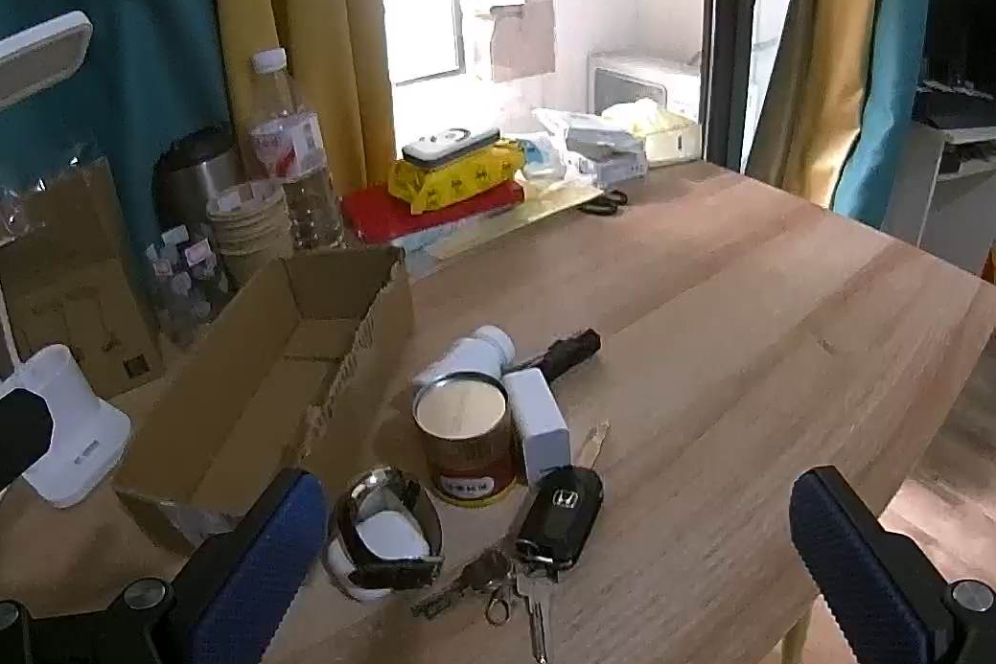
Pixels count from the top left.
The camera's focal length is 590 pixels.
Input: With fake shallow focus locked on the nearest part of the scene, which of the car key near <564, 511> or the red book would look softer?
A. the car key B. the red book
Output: B
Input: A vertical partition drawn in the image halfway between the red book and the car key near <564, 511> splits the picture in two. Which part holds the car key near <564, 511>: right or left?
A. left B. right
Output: B
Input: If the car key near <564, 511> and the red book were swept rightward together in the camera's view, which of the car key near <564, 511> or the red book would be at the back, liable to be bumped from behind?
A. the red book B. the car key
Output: A
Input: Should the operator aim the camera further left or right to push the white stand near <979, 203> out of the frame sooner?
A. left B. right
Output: A
